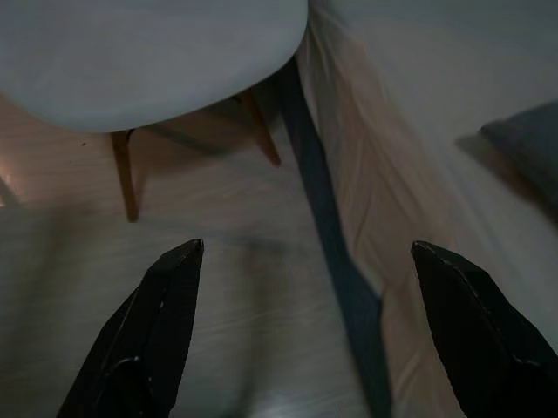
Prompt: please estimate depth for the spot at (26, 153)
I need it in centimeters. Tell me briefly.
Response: About 81.8 cm.

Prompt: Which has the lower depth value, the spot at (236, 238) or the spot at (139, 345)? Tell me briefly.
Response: the spot at (139, 345)

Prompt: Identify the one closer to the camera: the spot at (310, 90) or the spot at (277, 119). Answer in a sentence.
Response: It looks like the spot at (310, 90) is nearer.

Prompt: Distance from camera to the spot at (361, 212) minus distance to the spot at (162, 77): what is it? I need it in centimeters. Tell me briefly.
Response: 6.9 cm.

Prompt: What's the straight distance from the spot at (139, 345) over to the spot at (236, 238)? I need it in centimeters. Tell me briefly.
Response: About 73.6 cm, straight-line.

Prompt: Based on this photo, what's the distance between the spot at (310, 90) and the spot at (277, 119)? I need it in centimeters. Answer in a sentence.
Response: The distance is about 28.3 cm.

